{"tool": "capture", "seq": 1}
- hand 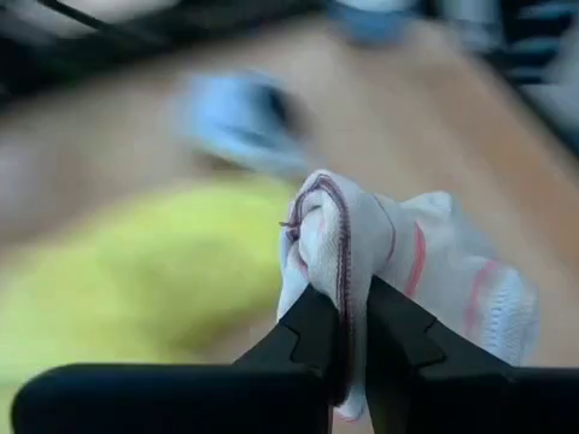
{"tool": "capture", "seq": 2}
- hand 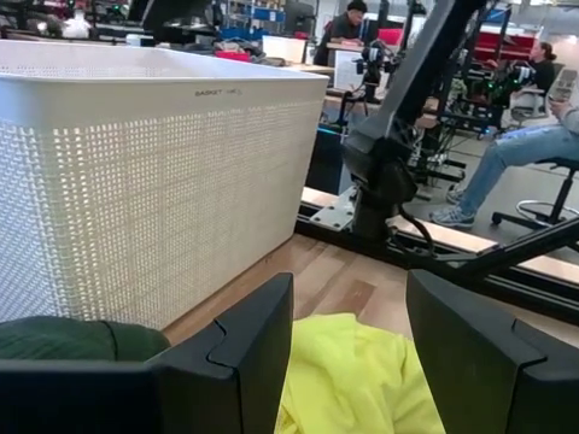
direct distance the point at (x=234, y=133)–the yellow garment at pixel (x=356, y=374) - 22 cm
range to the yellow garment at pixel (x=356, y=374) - 28 cm
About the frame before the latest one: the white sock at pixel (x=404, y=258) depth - 11 cm
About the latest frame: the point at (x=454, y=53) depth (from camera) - 45 cm
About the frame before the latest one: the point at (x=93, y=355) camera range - 18 cm
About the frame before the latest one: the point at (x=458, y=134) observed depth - 26 cm
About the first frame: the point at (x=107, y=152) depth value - 32 cm
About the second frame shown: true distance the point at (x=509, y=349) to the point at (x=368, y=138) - 42 cm
